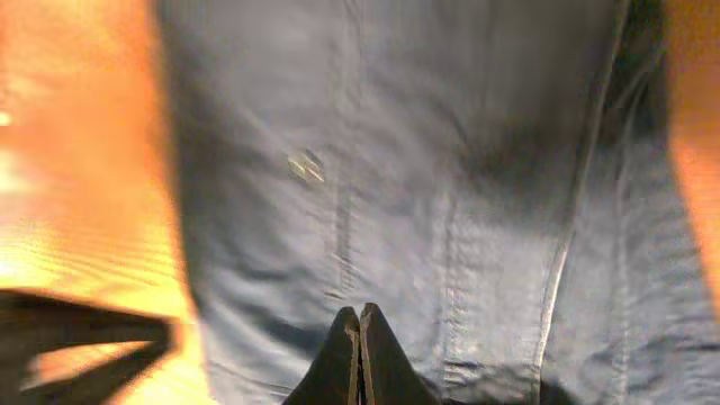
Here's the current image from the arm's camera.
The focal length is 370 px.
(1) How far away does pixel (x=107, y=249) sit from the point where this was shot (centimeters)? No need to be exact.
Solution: 32
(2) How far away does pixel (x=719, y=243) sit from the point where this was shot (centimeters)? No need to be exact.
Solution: 14
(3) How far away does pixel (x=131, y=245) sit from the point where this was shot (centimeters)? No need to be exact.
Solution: 31
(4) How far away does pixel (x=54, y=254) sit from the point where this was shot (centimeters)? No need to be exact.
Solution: 37
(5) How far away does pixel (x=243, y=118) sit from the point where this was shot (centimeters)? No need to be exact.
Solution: 23
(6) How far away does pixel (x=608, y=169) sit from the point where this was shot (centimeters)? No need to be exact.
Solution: 15
